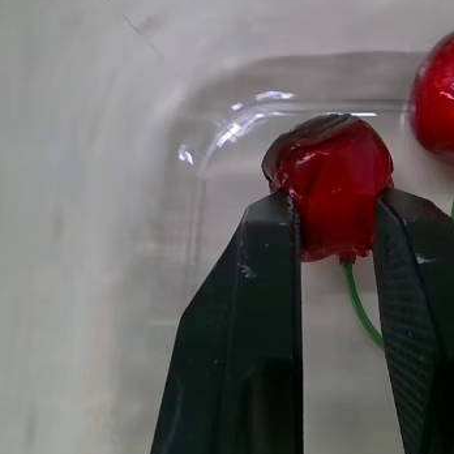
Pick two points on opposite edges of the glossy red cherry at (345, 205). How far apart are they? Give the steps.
Physical size ≈ 2.8 cm
Edges: (307, 122), (367, 252)
Size in the image = sqrt((367 - 307)^2 + (252 - 122)^2) = 143 px
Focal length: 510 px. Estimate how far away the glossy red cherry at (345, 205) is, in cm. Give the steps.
Depth = focal length * physical size / size in the image = 510 * 2.8 / 143 = 10.0 cm
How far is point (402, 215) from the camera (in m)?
0.08
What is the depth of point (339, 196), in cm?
9.2
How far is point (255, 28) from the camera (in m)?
0.13
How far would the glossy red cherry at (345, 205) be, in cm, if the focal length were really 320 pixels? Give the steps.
Depth = focal length * physical size / size in the image = 320 * 2.8 / 143 = 6.3 cm
